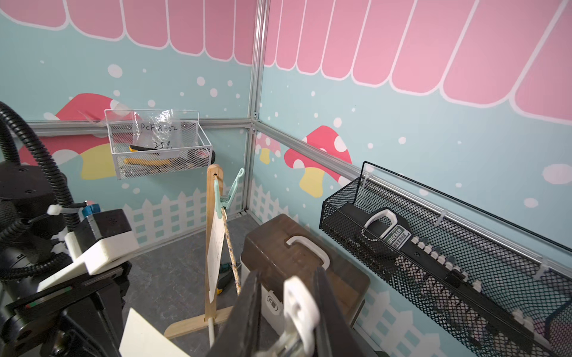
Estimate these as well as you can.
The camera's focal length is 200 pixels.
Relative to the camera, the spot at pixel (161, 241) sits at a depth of 80.1 cm.
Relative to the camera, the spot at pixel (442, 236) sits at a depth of 40.5 cm.
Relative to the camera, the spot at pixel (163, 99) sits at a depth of 63.1 cm.
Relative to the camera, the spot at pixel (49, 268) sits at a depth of 20.6 cm.
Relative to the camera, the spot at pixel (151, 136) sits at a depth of 57.8 cm.
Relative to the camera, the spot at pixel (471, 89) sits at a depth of 37.3 cm.
